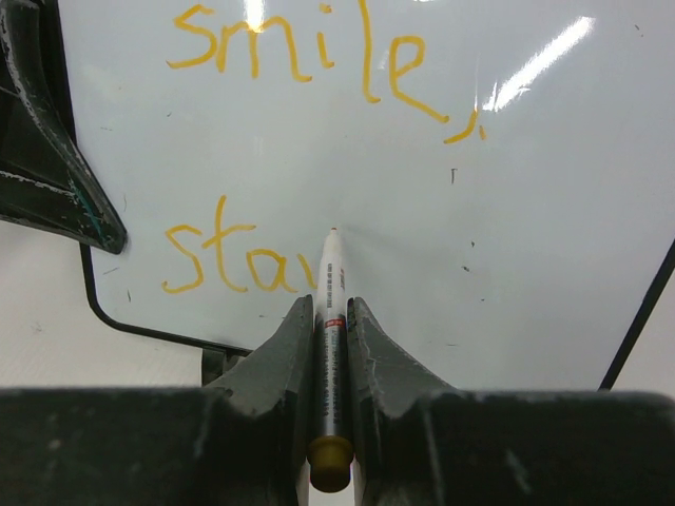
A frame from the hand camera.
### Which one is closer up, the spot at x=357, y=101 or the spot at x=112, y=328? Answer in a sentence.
The closer one is the spot at x=357, y=101.

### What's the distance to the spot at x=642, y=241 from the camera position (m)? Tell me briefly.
Close to 0.215 m.

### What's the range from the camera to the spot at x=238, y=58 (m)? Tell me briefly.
Roughly 0.206 m from the viewpoint.

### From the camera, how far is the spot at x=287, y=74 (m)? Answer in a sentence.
The depth is 0.206 m.

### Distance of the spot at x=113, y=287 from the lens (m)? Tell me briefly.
Looks like 0.274 m.

